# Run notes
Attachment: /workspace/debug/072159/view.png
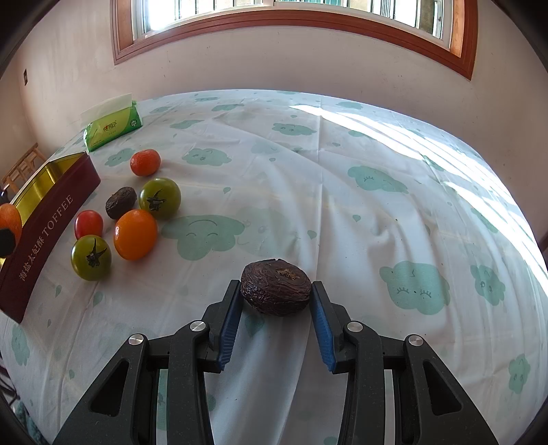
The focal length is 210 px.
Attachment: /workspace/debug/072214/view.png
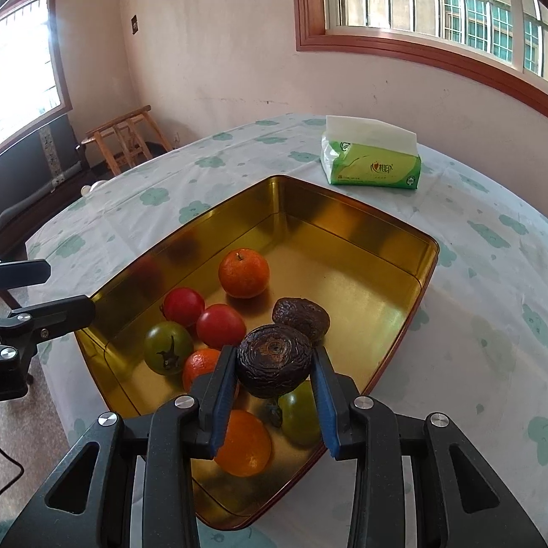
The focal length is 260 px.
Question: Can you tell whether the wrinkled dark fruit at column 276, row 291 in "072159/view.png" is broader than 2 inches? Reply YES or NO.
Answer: NO.

